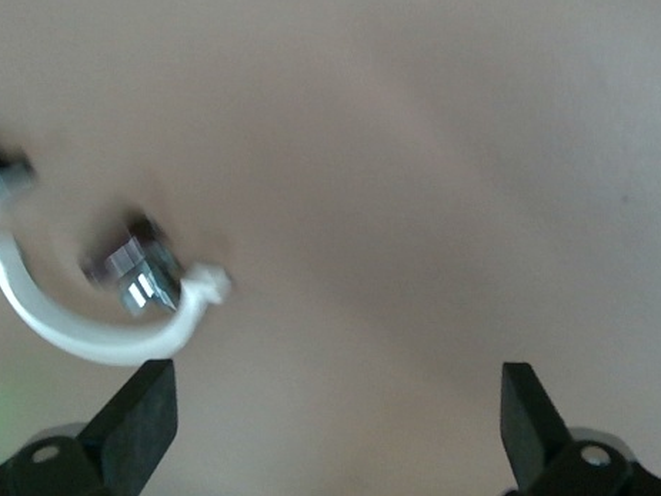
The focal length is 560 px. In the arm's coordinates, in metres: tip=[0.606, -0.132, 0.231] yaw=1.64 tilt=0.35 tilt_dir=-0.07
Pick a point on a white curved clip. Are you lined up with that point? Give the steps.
White curved clip: pixel (100, 342)
Spot straight below the gripper: (373, 128)
Error right in the image ≈ -0.237 m
Error up in the image ≈ -0.190 m
Image right, in the arm's axes = (cos(yaw), sin(yaw)) = (cos(1.64), sin(1.64)) = (-0.069, 0.998)
Image up, in the arm's axes = (-sin(yaw), cos(yaw)) = (-0.998, -0.069)
Move = error right × image right + error up × image up = -0.237 × (-0.069, 0.998) + (-0.190) × (-0.998, -0.069) = (0.206, -0.223) m
New position = tip + move = (0.606, -0.132) + (0.206, -0.223) = (0.812, -0.355) m
Length of the move = √(0.206² + (-0.223)²) = 0.304 m
Lined up (within 0.02 m)? 0.304 ≥ 0.02, so no
